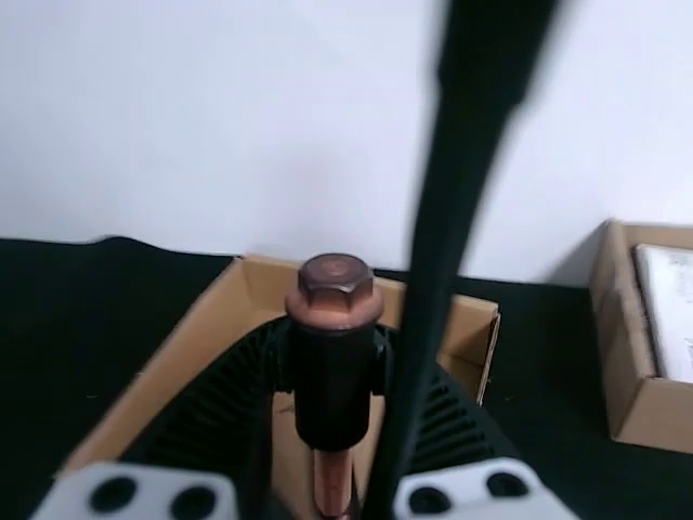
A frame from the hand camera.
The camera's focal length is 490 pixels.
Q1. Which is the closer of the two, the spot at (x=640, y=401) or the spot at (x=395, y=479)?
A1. The spot at (x=395, y=479).

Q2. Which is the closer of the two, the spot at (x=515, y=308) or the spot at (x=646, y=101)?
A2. The spot at (x=646, y=101).

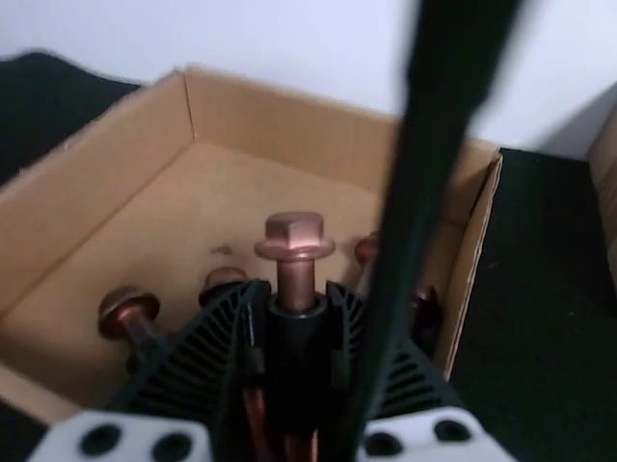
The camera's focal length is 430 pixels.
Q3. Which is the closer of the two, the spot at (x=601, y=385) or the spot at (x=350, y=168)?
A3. The spot at (x=601, y=385).

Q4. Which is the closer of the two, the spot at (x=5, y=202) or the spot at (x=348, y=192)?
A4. The spot at (x=5, y=202).

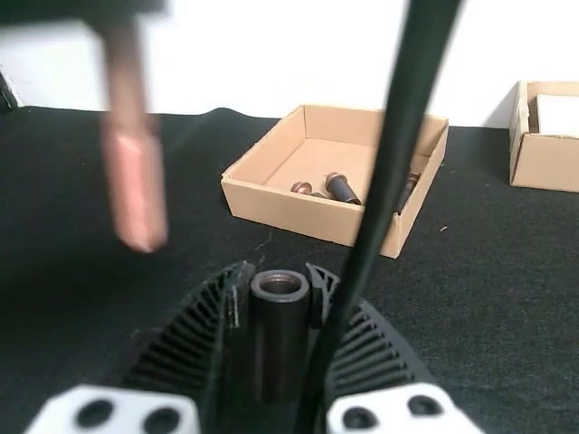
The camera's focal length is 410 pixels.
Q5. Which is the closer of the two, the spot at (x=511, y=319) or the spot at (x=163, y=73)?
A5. The spot at (x=511, y=319).

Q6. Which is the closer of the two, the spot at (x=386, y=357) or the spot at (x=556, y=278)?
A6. The spot at (x=386, y=357).

